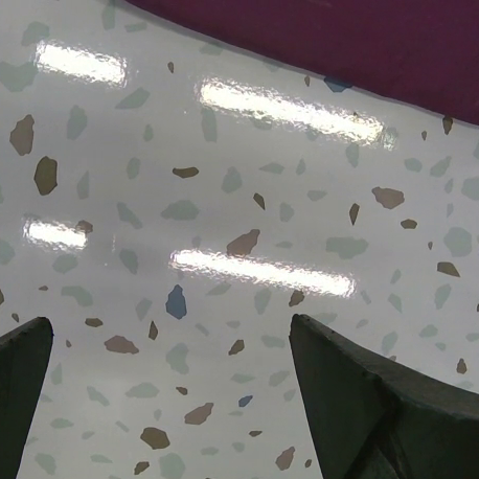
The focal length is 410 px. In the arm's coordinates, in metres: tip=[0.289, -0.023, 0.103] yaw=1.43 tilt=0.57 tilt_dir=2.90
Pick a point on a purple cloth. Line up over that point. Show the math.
Purple cloth: at (441, 55)
Where the gripper would land: (167, 252)
Offset right in the image ≈ 0.145 m
Offset up in the image ≈ 0.106 m
Image right, in the arm's axes = (cos(yaw), sin(yaw)) = (cos(1.43), sin(1.43)) = (0.140, 0.990)
Image up, in the arm's axes = (-sin(yaw), cos(yaw)) = (-0.990, 0.140)
Move = offset right × image right + offset up × image up = 0.145 × (0.140, 0.990) + 0.106 × (-0.990, 0.140) = (-0.085, 0.158) m
New position = tip + move = (0.289, -0.023) + (-0.085, 0.158) = (0.204, 0.135) m
Distance to move = √((-0.085)² + 0.158²) = 0.179 m
Lined up before the move (within 0.02 m)? 0.179 ≥ 0.02, so no
